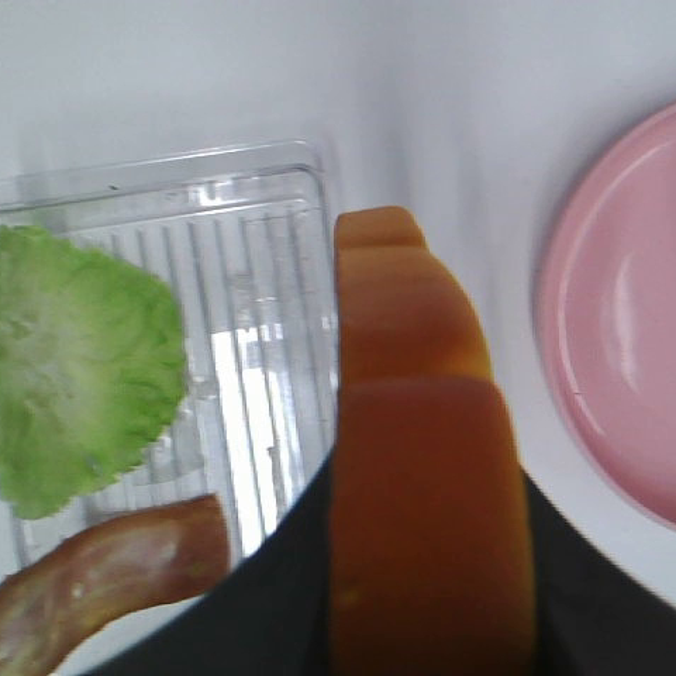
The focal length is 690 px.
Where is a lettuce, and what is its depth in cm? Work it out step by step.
Pixel: (75, 334)
Edges: (76, 247), (76, 495)
Apparent size = 495 − 247 = 248 px
True size ≈ 10.6 cm
Depth = focal length × true size ÷ apparent size = 690 × 10.6 ÷ 248 = 29.5 cm
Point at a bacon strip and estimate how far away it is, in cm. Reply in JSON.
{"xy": [159, 555], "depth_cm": 31.4}
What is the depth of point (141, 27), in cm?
31.0
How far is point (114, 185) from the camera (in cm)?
31.0
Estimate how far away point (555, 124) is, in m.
0.332
